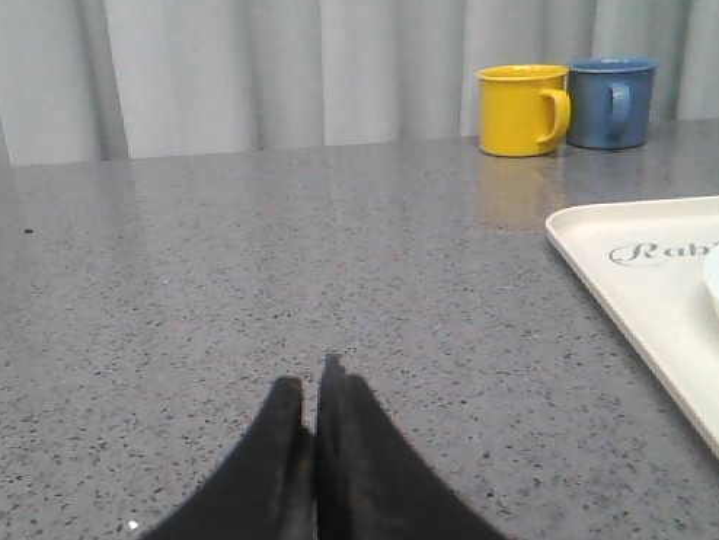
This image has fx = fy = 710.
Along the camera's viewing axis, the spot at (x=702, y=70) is 70.8 cm out.
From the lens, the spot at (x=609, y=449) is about 25.1 cm away.
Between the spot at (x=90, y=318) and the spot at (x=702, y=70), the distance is 61.8 cm.
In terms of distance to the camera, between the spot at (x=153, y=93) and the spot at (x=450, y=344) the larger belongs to the spot at (x=153, y=93).
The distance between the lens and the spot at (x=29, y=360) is 33.1 cm.
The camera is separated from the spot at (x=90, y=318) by 36.9 cm.
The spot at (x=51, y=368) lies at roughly 32.2 cm from the camera.
